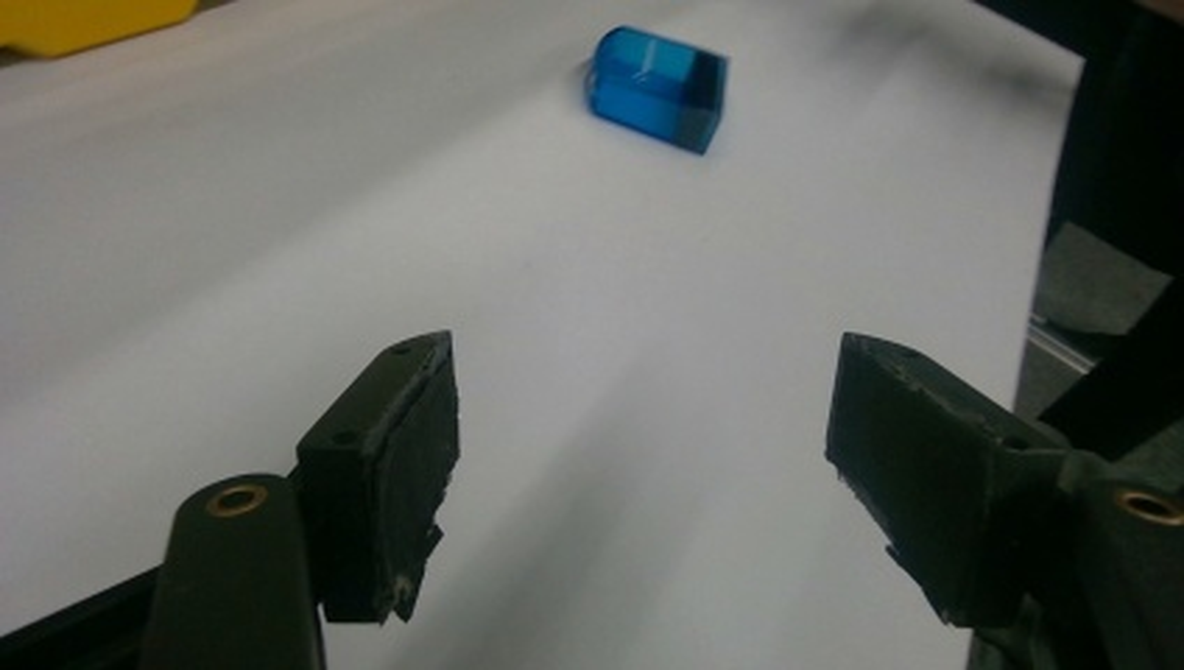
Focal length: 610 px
Range to the box @ column 660, row 87 in centimeters? No need to be exact. Format: JSON
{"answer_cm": 26}
How wide does the hand have to open to take the box @ column 660, row 87 in centimeters? No need to be exact. Format: JSON
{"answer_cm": 6}
